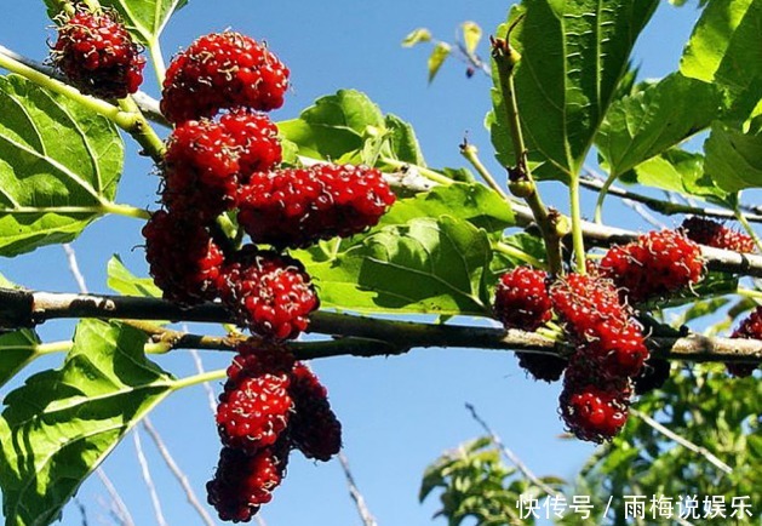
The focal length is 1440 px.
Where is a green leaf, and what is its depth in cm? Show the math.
Position in the image: (411, 269)
Edges: (314, 279), (488, 262)
Size in the image = sqrt((488 - 314)**2 + (279 - 262)**2) = 175 px
Actual size ~ 3.5 cm
Depth = focal length * actual size / size in the image = 1440 * 3.5 / 175 = 28.8 cm
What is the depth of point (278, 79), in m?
0.254
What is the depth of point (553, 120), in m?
0.308
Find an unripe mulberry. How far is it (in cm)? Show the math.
Position in the image: (311, 204)
Edges: (239, 213), (393, 194)
Size in the image = sqrt((393 - 239)**2 + (213 - 194)**2) = 155 px
Actual size ~ 2.6 cm
Depth = focal length * actual size / size in the image = 1440 * 2.6 / 155 = 24.2 cm
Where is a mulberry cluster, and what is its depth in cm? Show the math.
Position in the image: (252, 275)
Edges: (227, 32), (270, 497)
Size in the image = sqrt((270 - 227)**2 + (497 - 32)**2) = 467 px
Actual size ~ 7.9 cm
Depth = focal length * actual size / size in the image = 1440 * 7.9 / 467 = 24.4 cm
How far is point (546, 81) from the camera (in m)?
0.301
